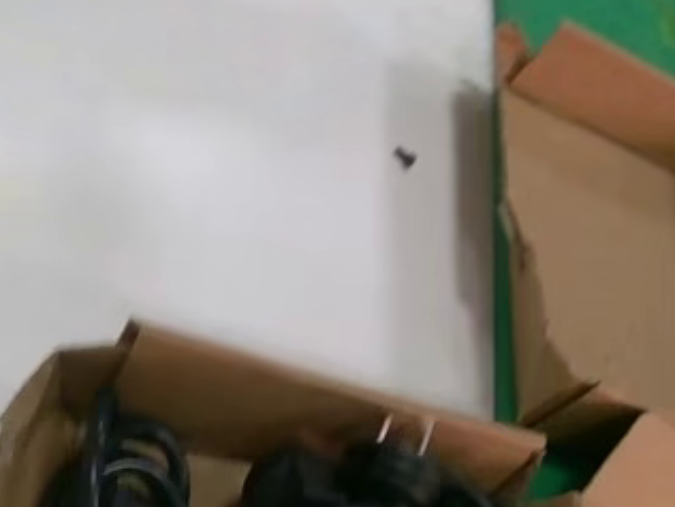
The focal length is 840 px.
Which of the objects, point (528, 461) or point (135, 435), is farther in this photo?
point (528, 461)

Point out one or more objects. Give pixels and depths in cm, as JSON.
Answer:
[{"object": "carton wall", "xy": [197, 375], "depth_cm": 28.5}]

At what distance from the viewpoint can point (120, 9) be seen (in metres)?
0.438

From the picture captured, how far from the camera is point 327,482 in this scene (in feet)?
0.929

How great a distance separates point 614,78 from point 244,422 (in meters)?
0.347

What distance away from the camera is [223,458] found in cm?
32.0

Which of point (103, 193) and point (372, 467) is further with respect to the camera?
point (103, 193)

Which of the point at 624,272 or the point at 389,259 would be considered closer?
the point at 389,259

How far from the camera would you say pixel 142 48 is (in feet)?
1.410

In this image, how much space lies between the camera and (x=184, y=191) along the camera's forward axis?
392 mm

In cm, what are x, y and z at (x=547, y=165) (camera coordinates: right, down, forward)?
(12.6, -5.1, 51.9)

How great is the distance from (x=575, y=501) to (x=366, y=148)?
0.720 feet

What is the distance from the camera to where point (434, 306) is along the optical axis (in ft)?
1.398

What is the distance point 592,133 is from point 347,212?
0.213 metres

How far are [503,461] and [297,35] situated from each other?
0.895 feet

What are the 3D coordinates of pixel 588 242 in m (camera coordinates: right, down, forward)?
(0.148, -0.005, 0.503)

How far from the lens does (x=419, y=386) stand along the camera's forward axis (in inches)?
15.53

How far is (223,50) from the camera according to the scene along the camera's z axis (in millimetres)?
456
